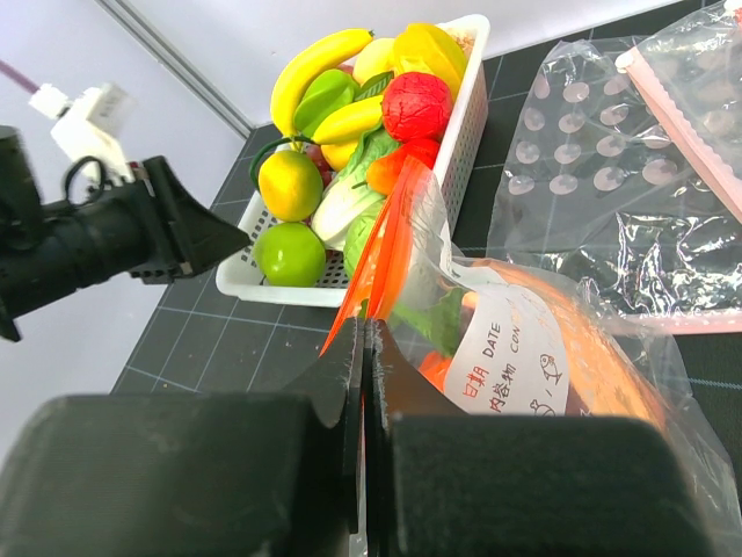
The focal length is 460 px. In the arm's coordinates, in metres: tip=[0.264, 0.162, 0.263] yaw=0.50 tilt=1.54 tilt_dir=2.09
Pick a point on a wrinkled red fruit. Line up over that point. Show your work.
Wrinkled red fruit: at (419, 101)
Where the gripper would land: (567, 488)
Offset right in the image ≈ -0.018 m
Offset up in the image ≈ 0.305 m
Image right, in the arm's axes = (cos(yaw), sin(yaw)) = (cos(0.50), sin(0.50)) = (0.878, 0.479)
Image up, in the arm's axes = (-sin(yaw), cos(yaw)) = (-0.479, 0.878)
Move = offset right × image right + offset up × image up = -0.018 × (0.878, 0.479) + 0.305 × (-0.479, 0.878) = (-0.162, 0.259) m
Target = tip + move = (0.264, 0.162) + (-0.162, 0.259) = (0.102, 0.421) m
Length of the move = √((-0.162)² + 0.259²) = 0.305 m
Lined up already (within 0.02 m)? 0.305 ≥ 0.02, so no
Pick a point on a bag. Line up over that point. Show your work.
Bag: at (508, 339)
Where the gripper would land: (567, 488)
Offset right in the image ≈ 0.035 m (measured in the arm's xy plane; from this camera angle, the point appears left of the landing spot)
Offset up in the image ≈ 0.005 m
Image right, in the arm's axes = (cos(yaw), sin(yaw)) = (cos(0.50), sin(0.50)) = (0.878, 0.479)
Image up, in the arm's axes = (-sin(yaw), cos(yaw)) = (-0.479, 0.878)
Move = offset right × image right + offset up × image up = 0.035 × (0.878, 0.479) + 0.005 × (-0.479, 0.878) = (0.028, 0.021) m
Target = tip + move = (0.264, 0.162) + (0.028, 0.021) = (0.292, 0.183) m
Length of the move = √(0.028² + 0.021²) = 0.035 m
Lined up already (within 0.02 m)? 0.035 ≥ 0.02, so no
